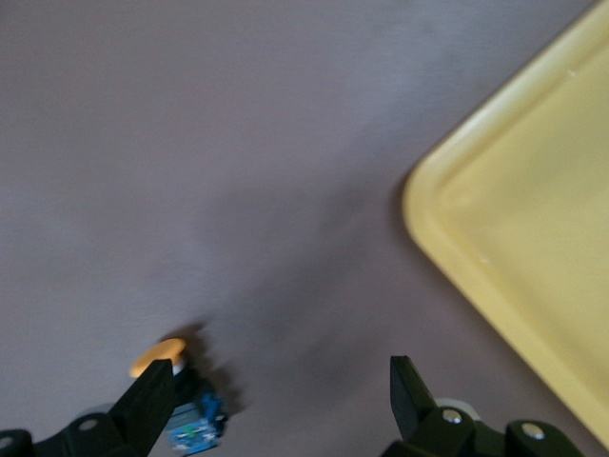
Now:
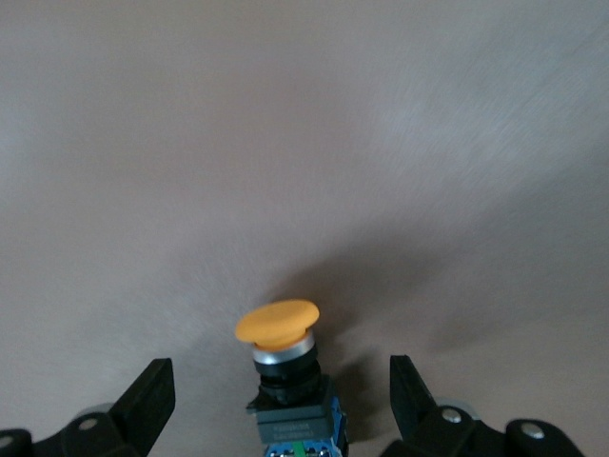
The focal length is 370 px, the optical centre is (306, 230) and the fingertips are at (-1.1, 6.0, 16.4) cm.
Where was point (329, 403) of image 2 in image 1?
[200, 398]
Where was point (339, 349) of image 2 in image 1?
[208, 361]
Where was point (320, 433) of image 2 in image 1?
[195, 418]
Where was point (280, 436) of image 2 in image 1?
[173, 425]
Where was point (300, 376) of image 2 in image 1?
[181, 384]
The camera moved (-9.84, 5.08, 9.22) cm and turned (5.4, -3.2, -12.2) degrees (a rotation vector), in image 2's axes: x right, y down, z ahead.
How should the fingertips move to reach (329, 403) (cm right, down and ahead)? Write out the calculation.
In image 1: (200, 398)
Lens distortion: small
With the camera's turn undone = (200, 398) rotated by (-5.4, 3.2, 12.2) degrees = (180, 413)
Disparity in x = 180 − 329 = -149 px
Pixels from centre = 180 − 306 = -126 px
Depth = (focal length × move right − pixels from centre × move ahead) ÷ disparity = (370 × (-9.84) − (-126) × 9.22) ÷ (-149) = (-3640.8 − (-1161.72)) ÷ (-149) = -2479.08 ÷ (-149) = 16.6 cm
Right of the camera = (x − centre x) × depth ÷ focal length = (329 − 306) × 16.6 ÷ 370 = 1.0 cm
Down from the camera = (y − centre y) × depth ÷ focal length = (403 − 230) × 16.6 ÷ 370 = 7.8 cm
From the fingertips = (right, down, depth) − fingertips = (1.0, 7.8, 16.6) − (-1.1, 6.0, 16.4) = (2.1, 1.8, 0.2) cm
If I closed now, would that point be between the fingertips? no
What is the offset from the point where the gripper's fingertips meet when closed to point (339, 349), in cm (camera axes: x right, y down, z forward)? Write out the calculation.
In image 1: (208, 361)
Lens distortion: small
With the camera's turn undone = (208, 361) rotated by (-5.4, 3.2, 12.2) degrees = (197, 377)
Disparity in x = 197 − 339 = -142 px
Pixels from centre = 197 − 306 = -109 px
Depth = (focal length × move right − pixels from centre × move ahead) ÷ disparity = (370 × (-9.84) − (-109) × 9.22) ÷ (-142) = (-3640.8 − (-1004.98)) ÷ (-142) = -2635.82 ÷ (-142) = 18.6 cm
Right of the camera = (x − centre x) × depth ÷ focal length = (339 − 306) × 18.6 ÷ 370 = 1.7 cm
Down from the camera = (y − centre y) × depth ÷ focal length = (349 − 230) × 18.6 ÷ 370 = 6.0 cm
From the fingertips = (right, down, depth) − fingertips = (1.7, 6.0, 18.6) − (-1.1, 6.0, 16.4) = (2.8, 0.0, 2.2) cm
If I closed now, would that point be between the fingertips? no
